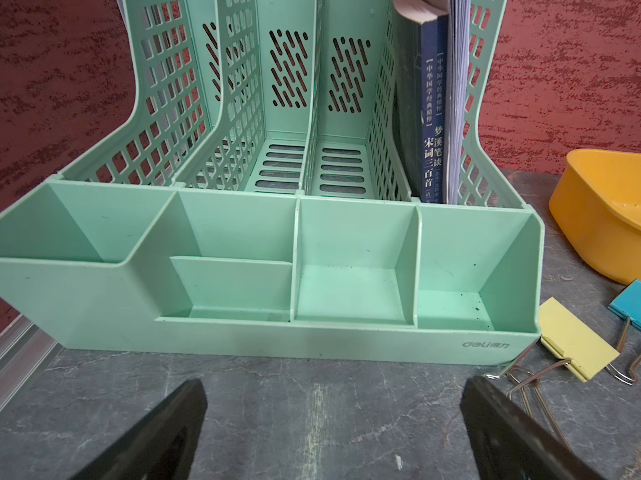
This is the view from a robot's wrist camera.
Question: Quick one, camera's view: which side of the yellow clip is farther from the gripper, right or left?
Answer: right

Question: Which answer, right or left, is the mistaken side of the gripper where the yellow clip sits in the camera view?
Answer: left

